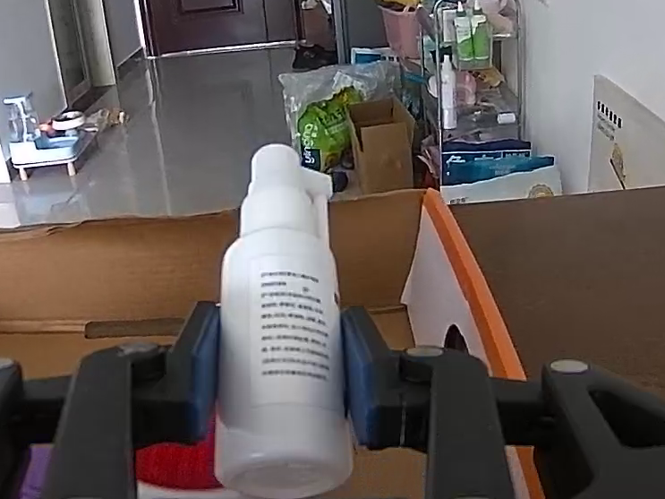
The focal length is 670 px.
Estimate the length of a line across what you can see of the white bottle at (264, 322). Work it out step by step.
Physical size ≈ 2.3 cm
Edges: (221, 322), (339, 322)
Apparent size = 339 − 221 = 118 px
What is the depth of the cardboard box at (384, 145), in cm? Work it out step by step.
Physical size ≈ 19.8 cm
Edges: (352, 150), (412, 141)
Apparent size = √((412 − 352)² + (150 − 141)²) = 61 px
Depth = focal length × physical size / apparent size = 670 × 19.8 / 61 = 217.5 cm
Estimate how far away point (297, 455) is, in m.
0.106
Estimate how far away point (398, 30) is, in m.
2.576
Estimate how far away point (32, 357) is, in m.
0.336
